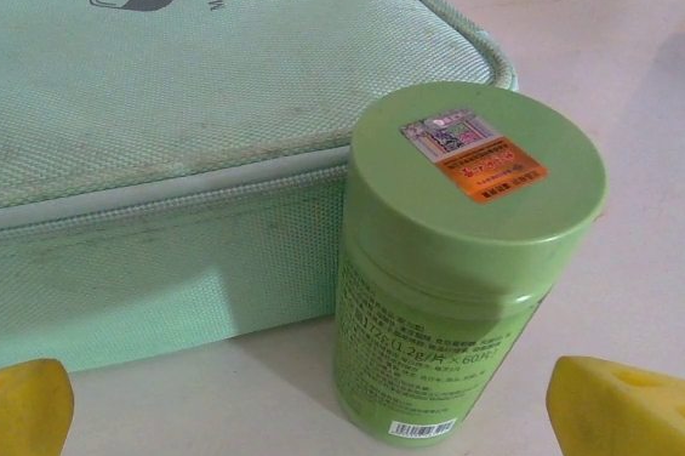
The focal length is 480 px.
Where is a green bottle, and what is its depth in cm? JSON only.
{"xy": [457, 256], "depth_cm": 8.1}
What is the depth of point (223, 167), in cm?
11.9
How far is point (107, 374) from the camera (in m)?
0.171
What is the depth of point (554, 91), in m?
0.293
